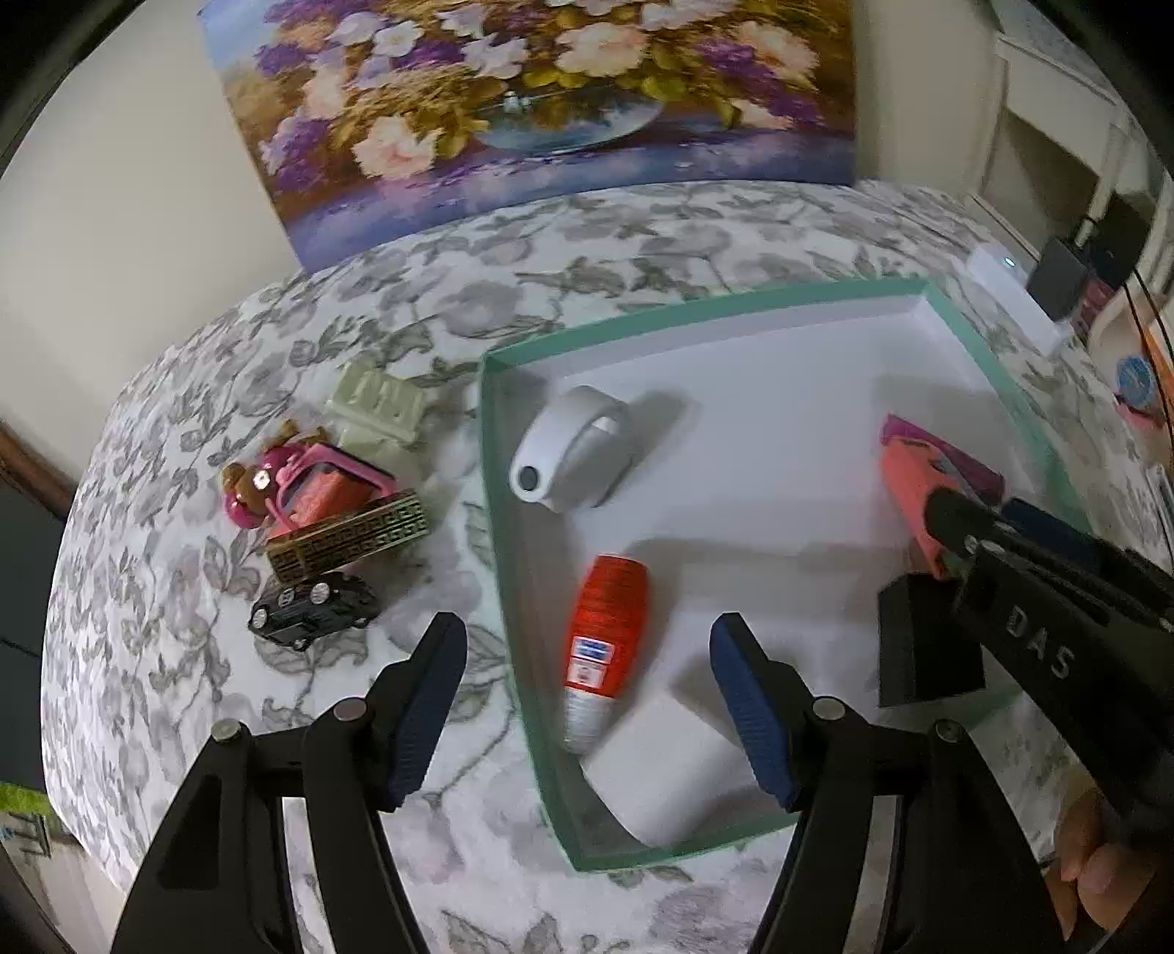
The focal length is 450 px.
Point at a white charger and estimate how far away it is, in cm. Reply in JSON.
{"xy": [660, 764], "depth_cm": 12.7}
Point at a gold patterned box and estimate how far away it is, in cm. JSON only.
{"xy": [348, 535], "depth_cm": 18.4}
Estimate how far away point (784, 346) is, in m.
0.223
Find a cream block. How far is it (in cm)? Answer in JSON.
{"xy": [374, 404], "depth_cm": 20.5}
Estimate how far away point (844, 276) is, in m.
0.250
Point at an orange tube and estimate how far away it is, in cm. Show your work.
Position in the image: (604, 630)
Edges: (565, 649), (637, 661)
Size in the image = √((637 - 565)² + (661 - 649)²) = 73 px
Actual size ≈ 2.7 cm
Distance = focal length · actual size / size in the image = 450 · 2.7 / 73 = 16.6 cm
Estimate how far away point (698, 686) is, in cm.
16.0
